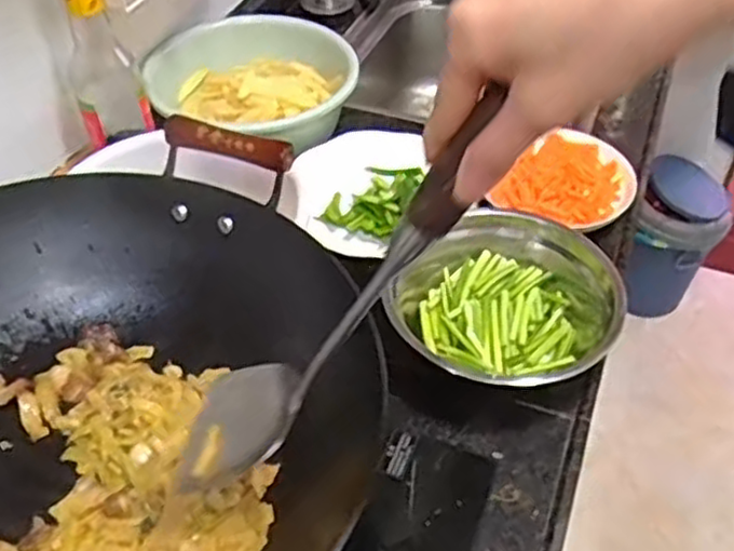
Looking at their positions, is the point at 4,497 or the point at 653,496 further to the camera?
the point at 653,496

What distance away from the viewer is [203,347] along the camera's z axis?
0.623 meters

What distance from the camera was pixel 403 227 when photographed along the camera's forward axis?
375 mm

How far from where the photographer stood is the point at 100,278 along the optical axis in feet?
2.099

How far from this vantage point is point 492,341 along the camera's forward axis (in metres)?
0.706

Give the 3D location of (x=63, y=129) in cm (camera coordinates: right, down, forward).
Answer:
(-33.0, -15.9, 83.4)

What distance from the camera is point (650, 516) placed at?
4.644 ft

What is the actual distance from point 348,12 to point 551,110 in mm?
1020

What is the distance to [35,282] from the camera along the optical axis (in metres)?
0.630

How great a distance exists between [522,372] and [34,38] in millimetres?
576

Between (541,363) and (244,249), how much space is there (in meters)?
0.290

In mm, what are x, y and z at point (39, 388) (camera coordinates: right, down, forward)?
(-254, 87, 595)

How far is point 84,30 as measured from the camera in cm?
75.6

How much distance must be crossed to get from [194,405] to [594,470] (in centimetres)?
107.4

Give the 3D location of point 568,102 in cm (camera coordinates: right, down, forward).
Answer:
(7.3, -6.2, 27.7)

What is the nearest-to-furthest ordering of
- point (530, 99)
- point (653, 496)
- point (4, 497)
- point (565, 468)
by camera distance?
1. point (530, 99)
2. point (4, 497)
3. point (565, 468)
4. point (653, 496)

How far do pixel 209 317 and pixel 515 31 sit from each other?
41.4 centimetres

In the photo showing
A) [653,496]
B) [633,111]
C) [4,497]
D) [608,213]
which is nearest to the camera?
[4,497]

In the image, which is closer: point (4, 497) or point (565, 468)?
point (4, 497)

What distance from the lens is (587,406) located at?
67.8cm

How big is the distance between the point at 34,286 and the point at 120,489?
0.190 meters

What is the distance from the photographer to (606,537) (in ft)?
4.532

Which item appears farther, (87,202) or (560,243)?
(560,243)
